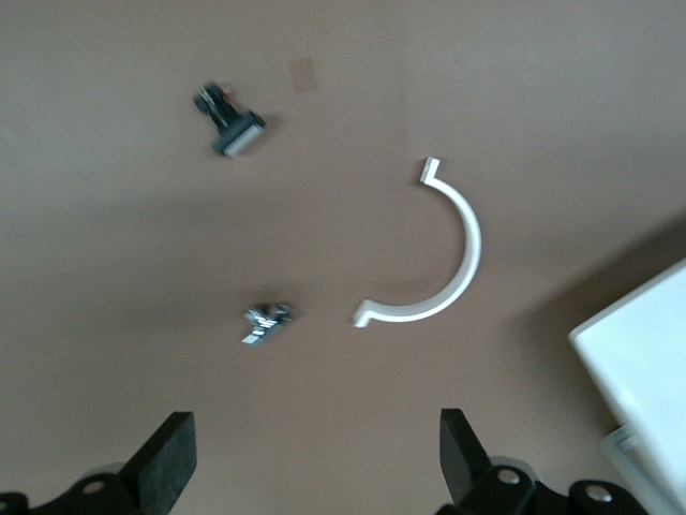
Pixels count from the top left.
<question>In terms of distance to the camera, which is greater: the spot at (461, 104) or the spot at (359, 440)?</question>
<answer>spot at (359, 440)</answer>
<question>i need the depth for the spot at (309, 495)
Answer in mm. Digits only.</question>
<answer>547</answer>
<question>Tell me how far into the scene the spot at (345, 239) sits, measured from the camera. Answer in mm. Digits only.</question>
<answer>444</answer>
